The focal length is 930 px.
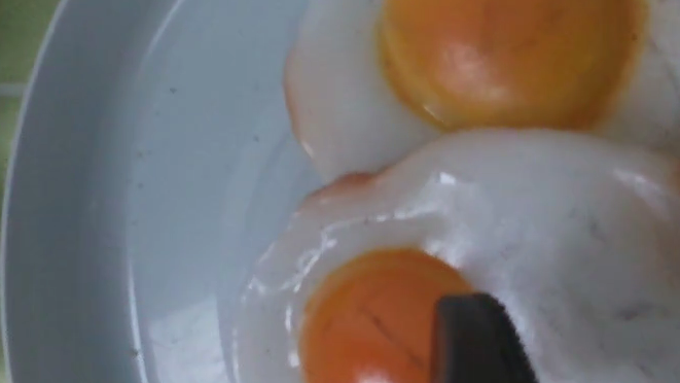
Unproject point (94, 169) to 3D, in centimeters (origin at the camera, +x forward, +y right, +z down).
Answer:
(17.9, -4.8, -0.4)

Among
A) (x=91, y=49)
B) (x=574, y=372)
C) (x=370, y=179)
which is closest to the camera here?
(x=574, y=372)

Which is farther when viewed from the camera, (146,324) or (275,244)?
(146,324)

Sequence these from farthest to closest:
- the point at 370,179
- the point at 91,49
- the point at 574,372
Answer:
the point at 91,49 → the point at 370,179 → the point at 574,372

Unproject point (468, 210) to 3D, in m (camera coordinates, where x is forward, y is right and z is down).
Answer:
(0.135, 0.018, 0.003)

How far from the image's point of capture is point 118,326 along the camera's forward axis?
7.23 inches

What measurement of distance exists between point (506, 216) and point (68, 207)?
8.9cm

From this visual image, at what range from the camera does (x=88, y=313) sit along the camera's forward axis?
18.3 centimetres

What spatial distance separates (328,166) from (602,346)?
0.055 m

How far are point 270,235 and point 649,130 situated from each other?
68mm

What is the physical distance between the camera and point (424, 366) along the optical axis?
0.444ft

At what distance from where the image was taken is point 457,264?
0.446 feet

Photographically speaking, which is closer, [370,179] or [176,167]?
[370,179]

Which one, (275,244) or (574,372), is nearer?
(574,372)

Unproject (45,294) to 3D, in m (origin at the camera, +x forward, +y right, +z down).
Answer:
(0.179, -0.057, 0.020)

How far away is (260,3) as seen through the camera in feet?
0.537

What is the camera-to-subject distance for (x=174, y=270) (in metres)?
0.180

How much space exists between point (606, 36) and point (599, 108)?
1.0cm

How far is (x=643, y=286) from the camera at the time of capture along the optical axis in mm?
123

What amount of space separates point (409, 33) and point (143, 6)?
2.06 inches

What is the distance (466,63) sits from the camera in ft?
0.472

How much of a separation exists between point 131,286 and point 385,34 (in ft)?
0.241

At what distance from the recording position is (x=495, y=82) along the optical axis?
14.2 cm
